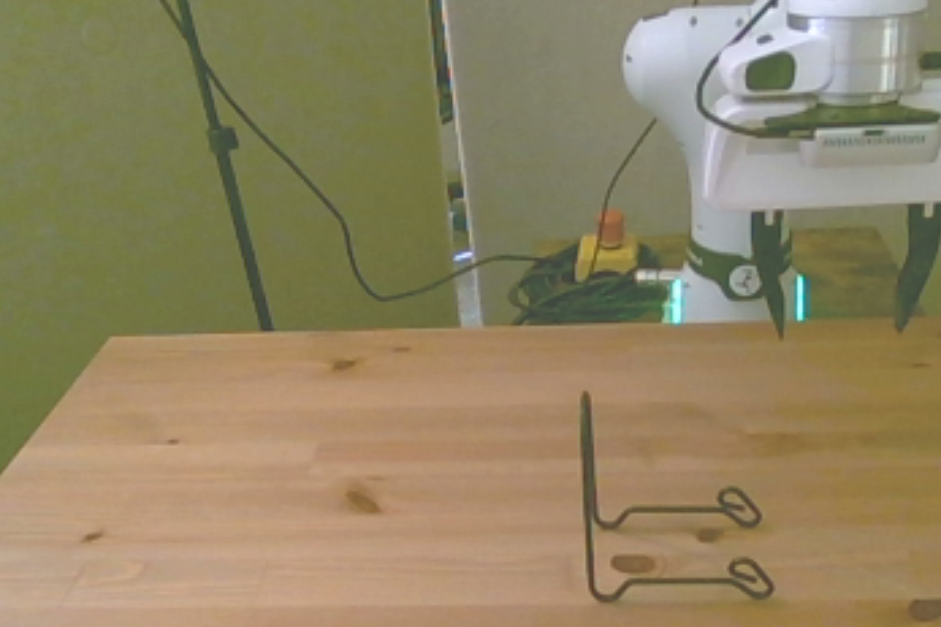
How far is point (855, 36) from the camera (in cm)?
64.1
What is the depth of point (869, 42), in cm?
64.1
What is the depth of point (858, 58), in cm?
64.6
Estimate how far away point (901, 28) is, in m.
0.641
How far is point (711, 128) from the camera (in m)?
0.696
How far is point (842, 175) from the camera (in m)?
0.705
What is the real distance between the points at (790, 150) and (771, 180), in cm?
2.3
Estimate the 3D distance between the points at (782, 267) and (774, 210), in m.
0.042
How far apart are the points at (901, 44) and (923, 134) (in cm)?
7.0
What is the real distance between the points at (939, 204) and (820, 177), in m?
0.087
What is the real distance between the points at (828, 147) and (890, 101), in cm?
4.8
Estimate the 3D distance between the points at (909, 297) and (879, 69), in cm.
17.2
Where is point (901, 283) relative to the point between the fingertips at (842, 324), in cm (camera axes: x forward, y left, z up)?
-2.1, -3.7, 2.7
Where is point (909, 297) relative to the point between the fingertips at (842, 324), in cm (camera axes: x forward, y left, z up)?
-2.3, -4.2, 1.7
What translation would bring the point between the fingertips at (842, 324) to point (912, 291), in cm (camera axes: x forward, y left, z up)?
-2.5, -4.4, 2.1
